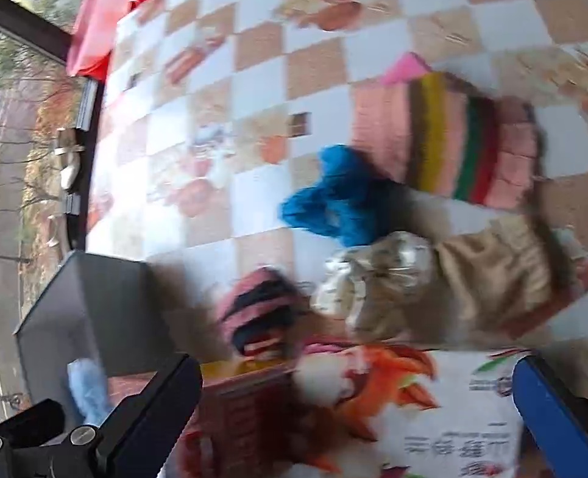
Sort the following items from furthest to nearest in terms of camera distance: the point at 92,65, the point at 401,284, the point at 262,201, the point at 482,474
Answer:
1. the point at 92,65
2. the point at 262,201
3. the point at 401,284
4. the point at 482,474

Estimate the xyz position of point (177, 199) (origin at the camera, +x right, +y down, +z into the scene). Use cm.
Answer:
(-13.0, -4.3, 40.0)

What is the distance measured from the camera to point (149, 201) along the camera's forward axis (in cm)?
42.1

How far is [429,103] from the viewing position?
245mm

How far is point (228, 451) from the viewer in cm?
18.3

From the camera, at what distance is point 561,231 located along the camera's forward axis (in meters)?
0.23

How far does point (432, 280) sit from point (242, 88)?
0.28 m

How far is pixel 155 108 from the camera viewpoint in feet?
1.47

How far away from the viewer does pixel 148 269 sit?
40.5cm

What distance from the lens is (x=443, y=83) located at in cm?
23.9

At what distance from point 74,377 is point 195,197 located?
26.4 centimetres

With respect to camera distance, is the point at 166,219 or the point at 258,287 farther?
the point at 166,219

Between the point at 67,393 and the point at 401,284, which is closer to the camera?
the point at 401,284

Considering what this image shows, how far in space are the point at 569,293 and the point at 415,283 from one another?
0.389ft

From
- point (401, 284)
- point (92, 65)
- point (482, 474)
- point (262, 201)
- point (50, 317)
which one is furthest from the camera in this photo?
point (92, 65)

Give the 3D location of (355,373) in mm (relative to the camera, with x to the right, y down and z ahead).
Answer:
(36, 83, 220)

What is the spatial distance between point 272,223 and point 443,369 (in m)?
0.20

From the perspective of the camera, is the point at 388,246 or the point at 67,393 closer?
the point at 388,246

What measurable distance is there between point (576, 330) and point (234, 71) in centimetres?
41.8

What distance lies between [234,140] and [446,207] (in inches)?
8.72

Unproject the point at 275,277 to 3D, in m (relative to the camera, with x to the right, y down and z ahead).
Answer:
(-0.016, 0.032, 0.319)

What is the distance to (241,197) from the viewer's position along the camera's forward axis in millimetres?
359

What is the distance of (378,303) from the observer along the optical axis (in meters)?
0.23
